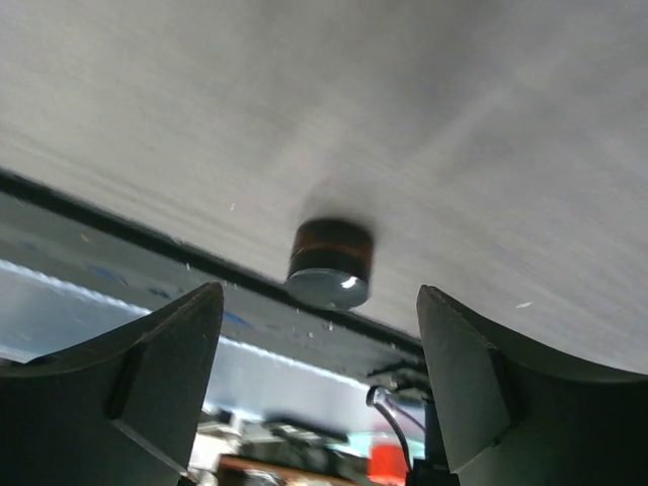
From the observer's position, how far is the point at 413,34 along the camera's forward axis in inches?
4.88

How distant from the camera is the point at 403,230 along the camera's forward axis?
0.21m

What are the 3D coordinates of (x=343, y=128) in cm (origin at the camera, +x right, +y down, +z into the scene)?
(0.7, -4.6, 15.9)

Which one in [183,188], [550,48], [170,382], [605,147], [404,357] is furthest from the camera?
[404,357]

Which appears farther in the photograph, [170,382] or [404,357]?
[404,357]

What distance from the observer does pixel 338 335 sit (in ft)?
1.12

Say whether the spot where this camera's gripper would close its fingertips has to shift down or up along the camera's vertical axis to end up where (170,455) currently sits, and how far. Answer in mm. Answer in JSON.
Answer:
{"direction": "down", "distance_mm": 36}

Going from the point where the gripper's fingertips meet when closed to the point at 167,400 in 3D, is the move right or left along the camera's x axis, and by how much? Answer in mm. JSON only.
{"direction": "left", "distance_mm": 37}

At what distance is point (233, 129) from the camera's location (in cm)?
16.8

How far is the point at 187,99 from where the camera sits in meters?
0.16

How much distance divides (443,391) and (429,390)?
0.33 metres

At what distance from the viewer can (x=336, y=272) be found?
0.20 meters

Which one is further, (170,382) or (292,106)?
(292,106)

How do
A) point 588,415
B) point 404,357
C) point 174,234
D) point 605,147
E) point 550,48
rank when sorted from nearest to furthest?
1. point 588,415
2. point 550,48
3. point 605,147
4. point 174,234
5. point 404,357

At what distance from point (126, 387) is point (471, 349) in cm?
7.5

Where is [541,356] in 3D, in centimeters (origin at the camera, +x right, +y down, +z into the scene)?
(4.3, 2.3, 7.9)

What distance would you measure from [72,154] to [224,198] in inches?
3.06

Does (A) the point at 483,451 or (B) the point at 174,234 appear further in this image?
(B) the point at 174,234

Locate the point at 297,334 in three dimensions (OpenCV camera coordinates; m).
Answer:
(-0.025, 0.082, 0.353)

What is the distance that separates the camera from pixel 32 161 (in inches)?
8.16

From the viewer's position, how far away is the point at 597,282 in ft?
0.73

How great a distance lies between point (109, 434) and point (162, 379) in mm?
23

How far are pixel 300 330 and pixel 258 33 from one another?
0.26 meters

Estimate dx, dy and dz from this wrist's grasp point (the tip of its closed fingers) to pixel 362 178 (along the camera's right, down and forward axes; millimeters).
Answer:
(20, -47, 32)

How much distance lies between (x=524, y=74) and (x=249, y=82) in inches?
3.78

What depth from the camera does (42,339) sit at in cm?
51.0

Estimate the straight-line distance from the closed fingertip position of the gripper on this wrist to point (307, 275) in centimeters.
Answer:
5.3
